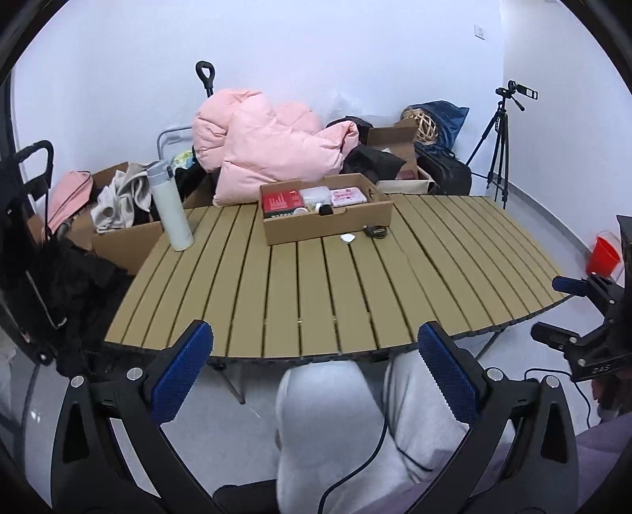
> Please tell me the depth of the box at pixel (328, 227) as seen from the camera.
55.7cm.
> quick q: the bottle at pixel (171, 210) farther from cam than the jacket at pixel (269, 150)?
No.
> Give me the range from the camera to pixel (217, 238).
58.8cm.
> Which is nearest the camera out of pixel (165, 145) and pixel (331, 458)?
Pixel (331, 458).
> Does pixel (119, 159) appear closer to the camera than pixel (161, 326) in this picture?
No.
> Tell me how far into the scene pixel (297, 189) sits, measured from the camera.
69.5cm.
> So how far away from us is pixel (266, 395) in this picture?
72.4cm.
